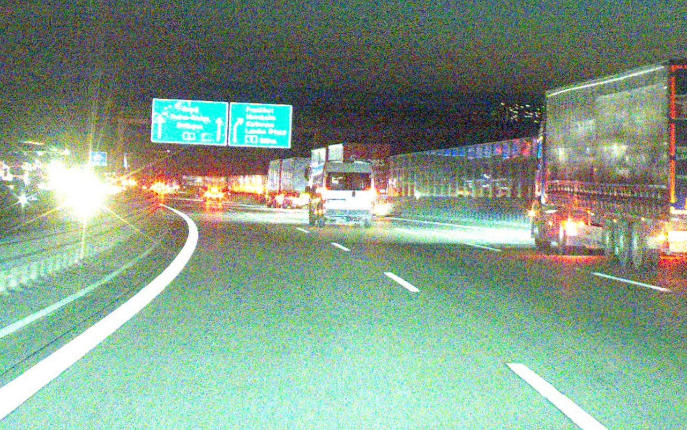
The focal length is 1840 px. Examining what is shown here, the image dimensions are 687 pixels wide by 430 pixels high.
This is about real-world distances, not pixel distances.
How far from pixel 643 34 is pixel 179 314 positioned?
1182 cm

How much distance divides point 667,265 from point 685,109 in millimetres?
3140

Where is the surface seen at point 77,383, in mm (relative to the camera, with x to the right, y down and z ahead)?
(-2087, 1315, 14462)

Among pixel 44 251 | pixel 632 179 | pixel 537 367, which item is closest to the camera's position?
pixel 537 367

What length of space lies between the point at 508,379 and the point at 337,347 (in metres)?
3.19

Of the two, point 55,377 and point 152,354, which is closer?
point 55,377

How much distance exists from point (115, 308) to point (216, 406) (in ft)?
33.8

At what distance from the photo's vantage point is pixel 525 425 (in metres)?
11.9

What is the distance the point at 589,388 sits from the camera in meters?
14.1

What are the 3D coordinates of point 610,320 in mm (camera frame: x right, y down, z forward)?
(3138, 1226, 21571)

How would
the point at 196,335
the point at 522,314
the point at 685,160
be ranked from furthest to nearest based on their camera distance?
the point at 685,160 > the point at 522,314 > the point at 196,335

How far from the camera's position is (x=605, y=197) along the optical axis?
128ft

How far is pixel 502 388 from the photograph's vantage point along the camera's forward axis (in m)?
14.1

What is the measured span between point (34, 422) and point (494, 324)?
30.9 ft

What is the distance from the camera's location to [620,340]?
18.5m

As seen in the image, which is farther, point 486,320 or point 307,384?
point 486,320

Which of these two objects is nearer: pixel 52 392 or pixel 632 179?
pixel 52 392

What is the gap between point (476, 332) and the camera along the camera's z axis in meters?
19.4

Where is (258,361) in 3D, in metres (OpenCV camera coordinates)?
(-0.75, 1.28, 16.22)

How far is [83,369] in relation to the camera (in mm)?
15566

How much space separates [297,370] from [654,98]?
66.4 feet

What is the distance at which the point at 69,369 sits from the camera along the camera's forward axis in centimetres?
1553

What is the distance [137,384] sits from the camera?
14407mm
